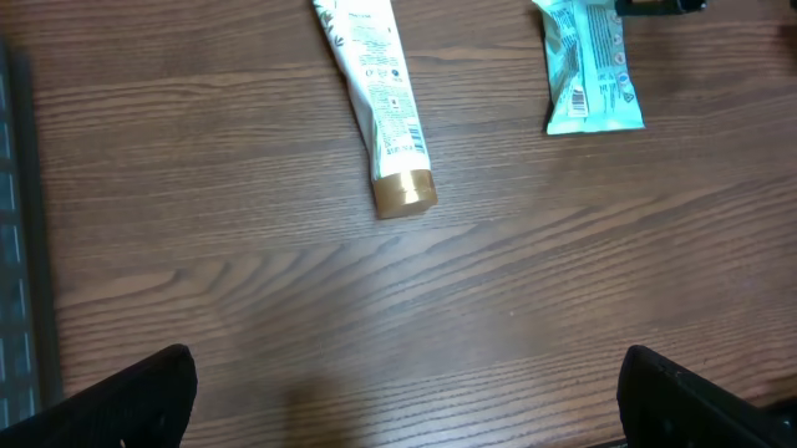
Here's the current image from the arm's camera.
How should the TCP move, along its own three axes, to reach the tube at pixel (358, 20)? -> 3 centimetres to the left / 8 centimetres up / 30 centimetres forward
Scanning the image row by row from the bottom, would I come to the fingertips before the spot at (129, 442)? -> no
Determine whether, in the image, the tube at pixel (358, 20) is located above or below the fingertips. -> above
